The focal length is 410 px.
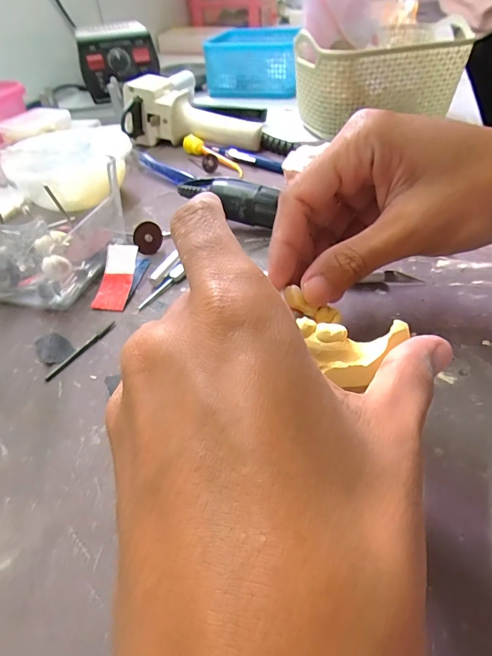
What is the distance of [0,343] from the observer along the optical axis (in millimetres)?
232

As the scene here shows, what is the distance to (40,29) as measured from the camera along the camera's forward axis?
59.9 cm

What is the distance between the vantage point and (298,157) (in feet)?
1.095

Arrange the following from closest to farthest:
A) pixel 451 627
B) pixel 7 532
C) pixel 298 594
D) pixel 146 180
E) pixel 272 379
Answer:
pixel 298 594, pixel 272 379, pixel 451 627, pixel 7 532, pixel 146 180

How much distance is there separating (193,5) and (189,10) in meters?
0.015

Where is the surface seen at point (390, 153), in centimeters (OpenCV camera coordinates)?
(6.2, -7.5, 17.5)

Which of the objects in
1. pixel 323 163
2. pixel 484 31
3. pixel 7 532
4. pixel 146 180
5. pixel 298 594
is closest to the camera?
pixel 298 594

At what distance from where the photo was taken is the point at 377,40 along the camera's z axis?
45.4cm

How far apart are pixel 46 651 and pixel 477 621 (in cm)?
13.6

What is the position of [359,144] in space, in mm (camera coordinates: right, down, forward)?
(49, -80, 177)

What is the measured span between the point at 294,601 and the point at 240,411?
0.033 metres

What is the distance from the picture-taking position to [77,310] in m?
0.250

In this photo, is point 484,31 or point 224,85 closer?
point 224,85

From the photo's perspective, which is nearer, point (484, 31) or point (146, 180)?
point (146, 180)

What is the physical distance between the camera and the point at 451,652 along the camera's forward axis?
123 mm

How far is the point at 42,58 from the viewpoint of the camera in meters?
0.625

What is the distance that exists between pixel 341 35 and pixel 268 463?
20.00 inches

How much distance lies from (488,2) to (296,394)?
1.264 m

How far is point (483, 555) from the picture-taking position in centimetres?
14.2

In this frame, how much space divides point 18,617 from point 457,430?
7.11 inches

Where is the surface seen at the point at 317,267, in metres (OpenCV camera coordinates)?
(0.034, -0.029, 0.191)

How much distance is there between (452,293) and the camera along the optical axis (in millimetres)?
245
